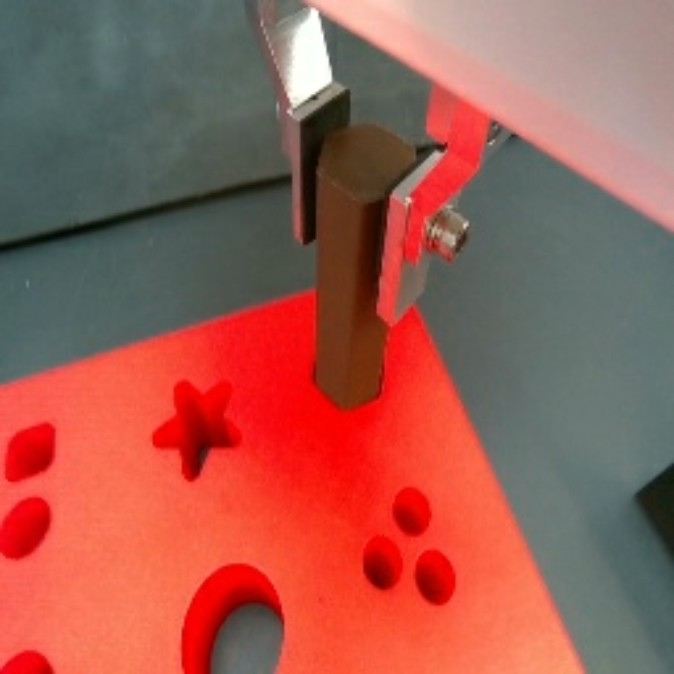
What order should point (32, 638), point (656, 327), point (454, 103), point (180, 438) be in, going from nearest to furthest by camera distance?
point (454, 103), point (32, 638), point (180, 438), point (656, 327)

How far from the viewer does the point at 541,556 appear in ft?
0.671

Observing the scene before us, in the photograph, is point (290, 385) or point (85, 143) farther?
point (85, 143)

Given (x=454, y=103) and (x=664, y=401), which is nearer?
(x=454, y=103)

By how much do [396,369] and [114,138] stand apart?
245 mm

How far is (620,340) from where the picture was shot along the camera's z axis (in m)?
0.271

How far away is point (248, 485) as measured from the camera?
0.167 metres

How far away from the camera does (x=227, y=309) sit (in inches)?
10.79

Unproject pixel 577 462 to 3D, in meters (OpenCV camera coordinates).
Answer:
(0.140, 0.051, 0.229)

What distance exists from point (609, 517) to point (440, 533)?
4.68 inches

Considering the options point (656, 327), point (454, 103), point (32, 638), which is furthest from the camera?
point (656, 327)

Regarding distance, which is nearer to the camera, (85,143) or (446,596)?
(446,596)

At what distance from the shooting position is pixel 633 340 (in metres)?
0.271

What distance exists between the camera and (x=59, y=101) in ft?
0.936

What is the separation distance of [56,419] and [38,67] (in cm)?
21.1

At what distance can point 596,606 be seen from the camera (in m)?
0.194

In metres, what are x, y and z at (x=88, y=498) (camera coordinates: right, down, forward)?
(-0.096, 0.047, 0.162)

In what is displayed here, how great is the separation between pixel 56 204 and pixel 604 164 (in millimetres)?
337

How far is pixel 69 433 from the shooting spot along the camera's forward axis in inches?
6.91

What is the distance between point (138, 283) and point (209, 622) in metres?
0.183

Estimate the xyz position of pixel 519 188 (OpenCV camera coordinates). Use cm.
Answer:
(16.0, -9.6, 34.4)

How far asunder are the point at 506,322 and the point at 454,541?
152 mm

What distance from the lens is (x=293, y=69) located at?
125mm
